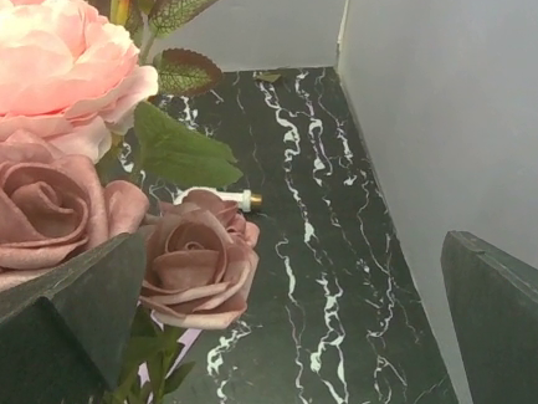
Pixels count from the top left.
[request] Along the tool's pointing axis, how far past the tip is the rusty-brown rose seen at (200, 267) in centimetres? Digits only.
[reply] 2.1
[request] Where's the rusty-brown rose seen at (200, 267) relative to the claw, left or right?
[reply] left
